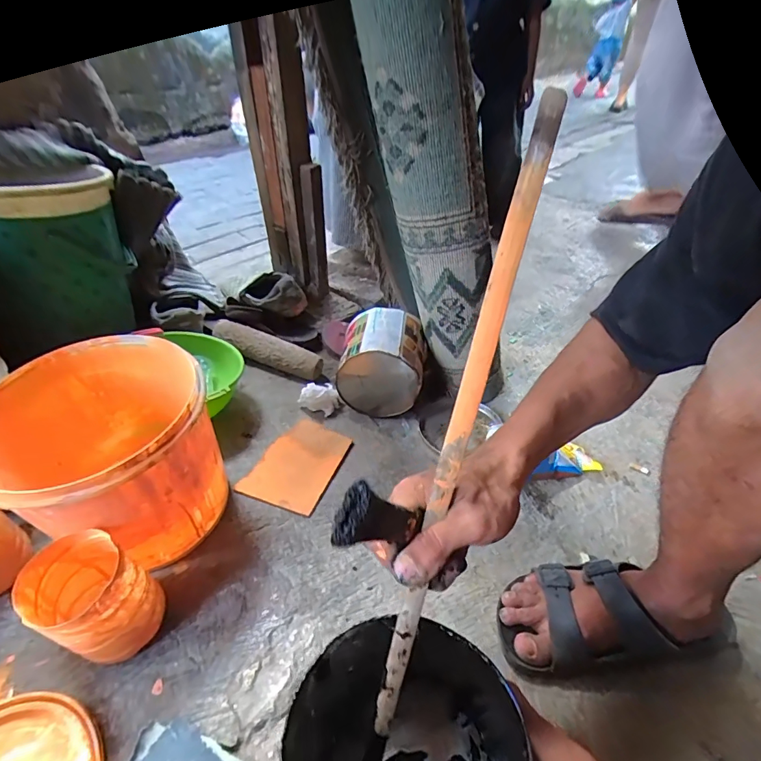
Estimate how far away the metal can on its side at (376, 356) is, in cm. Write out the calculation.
Opposite edges: (380, 306), (380, 418)
True size ~ 20.9 cm
Size in pixels = 418 - 306 = 112 px
Focal length ~ 420 px
Distance from the camera = focal length * true size / size in pixels = 420 * 20.9 / 112 = 78.4 cm
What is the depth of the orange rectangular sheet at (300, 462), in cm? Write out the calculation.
Opposite edges: (319, 422), (270, 504)
True size ~ 14.9 cm
Size in pixels = sqrt((319 - 270)**2 + (504 - 422)**2) = 96 px
Distance from the camera = focal length * true size / size in pixels = 420 * 14.9 / 96 = 65.2 cm
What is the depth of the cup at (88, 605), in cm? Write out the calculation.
Opposite edges: (37, 553), (139, 651)
True size ~ 14.1 cm
Size in pixels = sqrt((139 - 37)**2 + (651 - 553)**2) = 141 px
Distance from the camera = focal length * true size / size in pixels = 420 * 14.1 / 141 = 42.0 cm
